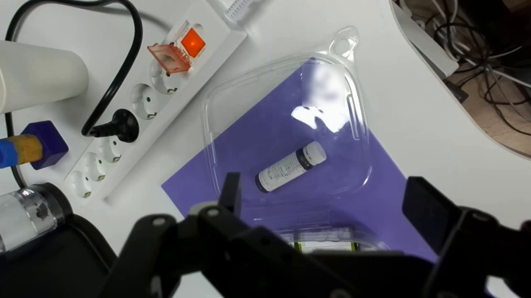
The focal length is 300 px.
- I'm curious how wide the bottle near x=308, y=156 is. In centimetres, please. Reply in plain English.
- About 2.3 cm, judging by the image.
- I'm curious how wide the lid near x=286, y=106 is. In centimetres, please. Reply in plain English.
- About 18.3 cm, judging by the image.
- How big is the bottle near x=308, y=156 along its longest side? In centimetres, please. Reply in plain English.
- I'd guess 8.0 cm.
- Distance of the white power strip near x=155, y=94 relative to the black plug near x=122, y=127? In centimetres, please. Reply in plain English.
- I get 5.5 cm.
